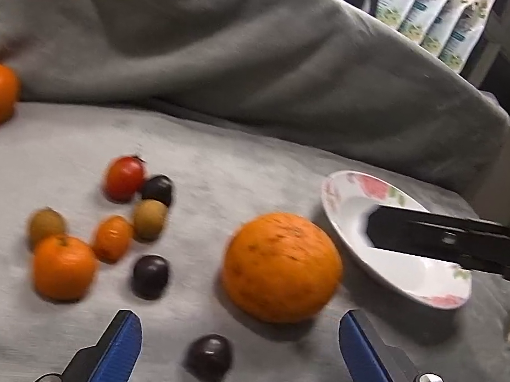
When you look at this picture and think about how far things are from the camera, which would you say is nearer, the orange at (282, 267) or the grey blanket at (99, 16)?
Closer: the orange
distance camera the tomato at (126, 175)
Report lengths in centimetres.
23.3 cm from the camera.
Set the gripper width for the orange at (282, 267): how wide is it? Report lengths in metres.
roughly 0.067 m
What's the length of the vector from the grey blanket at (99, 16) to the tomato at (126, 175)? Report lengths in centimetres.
Roughly 19.8 cm.
